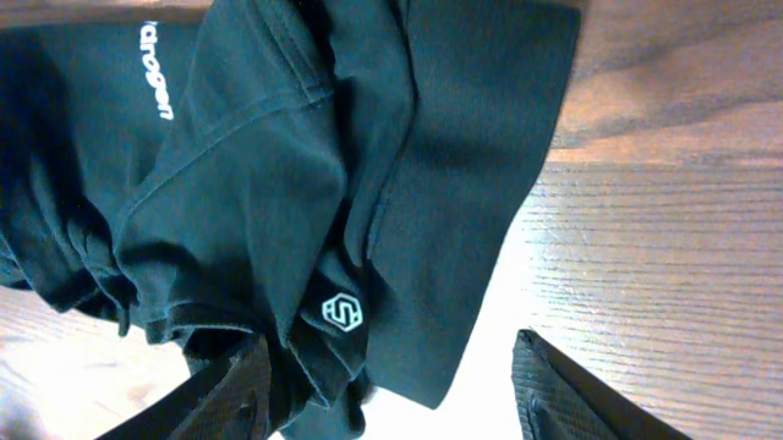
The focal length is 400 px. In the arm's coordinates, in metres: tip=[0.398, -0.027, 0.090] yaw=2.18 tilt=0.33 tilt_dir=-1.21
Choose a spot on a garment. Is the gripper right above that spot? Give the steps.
Garment: pixel (273, 158)
Spot straight below the gripper: (453, 230)
Error right in the image ≈ -0.083 m
Error up in the image ≈ 0.029 m
Image right, in the arm's axes = (cos(yaw), sin(yaw)) = (cos(2.18), sin(2.18)) = (-0.572, 0.820)
Image up, in the arm's axes = (-sin(yaw), cos(yaw)) = (-0.820, -0.572)
Move = error right · image right + error up · image up = -0.083 · (-0.572, 0.820) + 0.029 · (-0.820, -0.572) = (0.024, -0.085) m
New position = tip + move = (0.398, -0.027) + (0.024, -0.085) = (0.422, -0.112) m
Length of the move = √(0.024² + (-0.085)²) = 0.088 m
Lined up (within 0.02 m)? 0.088 ≥ 0.02, so no
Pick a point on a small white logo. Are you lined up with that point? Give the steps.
Small white logo: pixel (340, 309)
Spot straight below the gripper: (453, 230)
Error right in the image ≈ -0.045 m
Error up in the image ≈ -0.035 m
Image right, in the arm's axes = (cos(yaw), sin(yaw)) = (cos(2.18), sin(2.18)) = (-0.572, 0.820)
Image up, in the arm's axes = (-sin(yaw), cos(yaw)) = (-0.820, -0.572)
Move = error right · image right + error up · image up = -0.045 · (-0.572, 0.820) + (-0.035) · (-0.820, -0.572) = (0.054, -0.017) m
New position = tip + move = (0.398, -0.027) + (0.054, -0.017) = (0.452, -0.044) m
Length of the move = √(0.054² + (-0.017)²) = 0.057 m
Lined up (within 0.02 m)? 0.057 ≥ 0.02, so no
